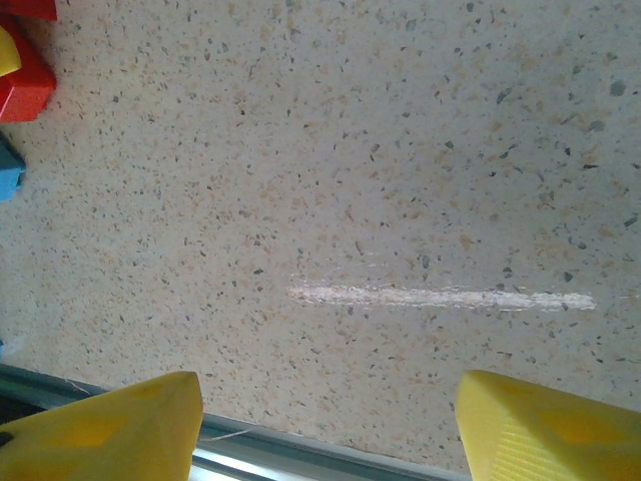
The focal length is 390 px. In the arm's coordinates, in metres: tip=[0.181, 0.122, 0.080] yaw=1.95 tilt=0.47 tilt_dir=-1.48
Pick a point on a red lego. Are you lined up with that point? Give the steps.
Red lego: at (27, 89)
Spot straight below the gripper: (407, 278)
Gap right in the picture ≈ -0.193 m
Gap up in the picture ≈ 0.076 m
Picture right, in the arm's axes = (cos(yaw), sin(yaw)) = (cos(1.95), sin(1.95)) = (-0.370, 0.929)
Picture up, in the arm's axes = (-sin(yaw), cos(yaw)) = (-0.929, -0.370)
Move = gap right · picture right + gap up · picture up = -0.193 · (-0.370, 0.929) + 0.076 · (-0.929, -0.370) = (0.001, -0.207) m
Goal = tip + move = (0.181, 0.122) + (0.001, -0.207) = (0.182, -0.085) m
Length of the move = √(0.001² + (-0.207)²) = 0.207 m
Lined up (within 0.02 m)? 0.207 ≥ 0.02, so no
